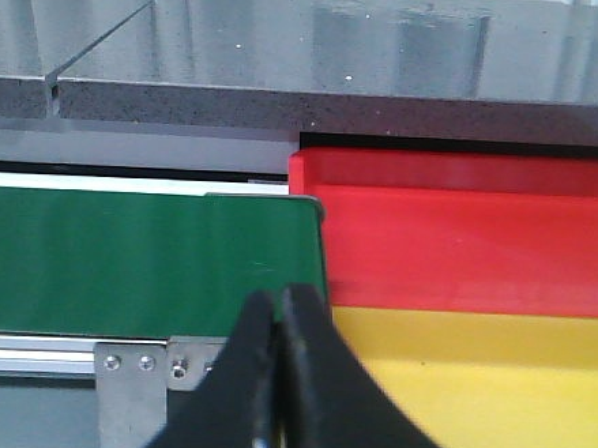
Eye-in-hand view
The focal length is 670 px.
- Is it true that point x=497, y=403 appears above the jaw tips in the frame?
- no
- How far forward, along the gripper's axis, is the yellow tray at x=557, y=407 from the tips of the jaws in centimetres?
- about 20.1 centimetres
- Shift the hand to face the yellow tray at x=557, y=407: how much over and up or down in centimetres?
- right: 15.0 centimetres, down: 18.6 centimetres
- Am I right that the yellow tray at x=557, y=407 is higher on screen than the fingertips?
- no
